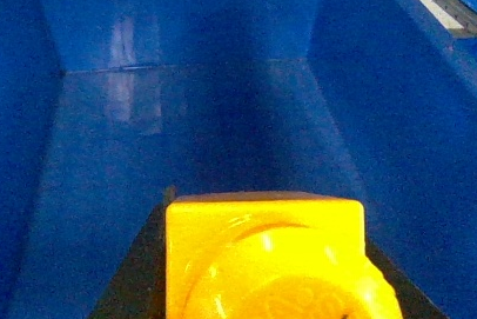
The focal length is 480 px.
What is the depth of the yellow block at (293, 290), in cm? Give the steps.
True size ≈ 3.1 cm
Opposite edges: (166, 290), (392, 290)
Apparent size = 392 - 166 = 226 px
Depth = focal length × true size / apparent size = 480 × 3.1 / 226 = 6.6 cm
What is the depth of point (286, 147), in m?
0.50
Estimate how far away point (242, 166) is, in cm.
48.4
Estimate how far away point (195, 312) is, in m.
0.06
